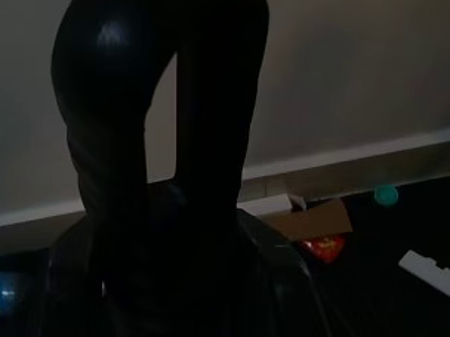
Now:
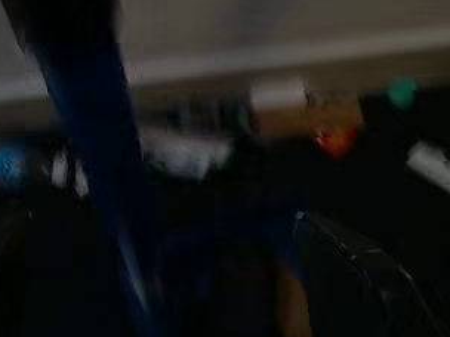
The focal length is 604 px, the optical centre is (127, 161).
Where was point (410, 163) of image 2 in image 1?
[402, 263]
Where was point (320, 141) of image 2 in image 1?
[310, 244]
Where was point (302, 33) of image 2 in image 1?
[280, 146]
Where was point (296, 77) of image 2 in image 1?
[280, 185]
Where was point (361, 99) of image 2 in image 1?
[346, 201]
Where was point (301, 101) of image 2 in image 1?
[286, 207]
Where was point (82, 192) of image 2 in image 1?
hidden
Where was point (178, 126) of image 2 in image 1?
hidden
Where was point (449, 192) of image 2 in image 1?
[443, 291]
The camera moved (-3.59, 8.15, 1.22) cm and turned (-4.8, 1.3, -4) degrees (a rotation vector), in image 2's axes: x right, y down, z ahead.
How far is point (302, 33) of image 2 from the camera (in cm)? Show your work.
Match in image 1: (280, 146)
Lens distortion: small
Without the rotation = (280, 146) rotated by (4.8, -1.3, 4) degrees = (269, 106)
Parallax in y = 106 − 33 = 73 px
Pixels from centre = 106 − 161 = -55 px
Depth = (focal length × move down − pixels from centre × move ahead) / parallax = (604 × 8.15 − (-55) × 1.22) / 73 = (4922.6 − (-67.1)) / 73 = 4989.7 / 73 = 68.4 cm
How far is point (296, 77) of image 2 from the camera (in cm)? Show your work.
Match in image 1: (280, 185)
Lens distortion: small
Without the rotation = (280, 185) rotated by (4.8, -1.3, 4) degrees = (265, 144)
Parallax in y = 144 − 77 = 67 px
Pixels from centre = 144 − 161 = -17 px
Depth = (focal length × move down − pixels from centre × move ahead) / parallax = (604 × 8.15 − (-17) × 1.22) / 67 = (4922.6 − (-20.74)) / 67 = 4943.34 / 67 = 73.8 cm
